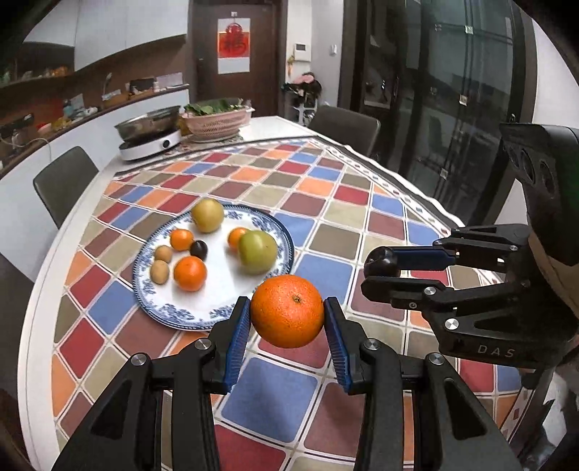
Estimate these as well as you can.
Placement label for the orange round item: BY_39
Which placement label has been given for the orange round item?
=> The placement label given for the orange round item is BY_39.
How far does the camera sit from the point at x=303, y=279? Measure in m.
=> 0.123 m
Of the point at x=407, y=371 and the plate seen at x=163, y=308, which has the smaller depth?
=> The point at x=407, y=371
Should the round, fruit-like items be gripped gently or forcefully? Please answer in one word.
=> Gently
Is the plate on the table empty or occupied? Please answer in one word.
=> Occupied
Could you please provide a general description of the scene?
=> The photo shows an indoor room with a table covered by a multicoloured checked cloth, on which a patterned plate holds several round, fruit-like items. Black gripper parts extend into the view from the bottom and the right, with an orange round item near the tips of the lower one. Dark chairs, a basket and a metal bowl are visible towards the back.
Find the difference in distance from the camera, the checked tablecloth seen at x=326, y=236 versus the point at x=264, y=334. Measure in m.
=> 0.217 m
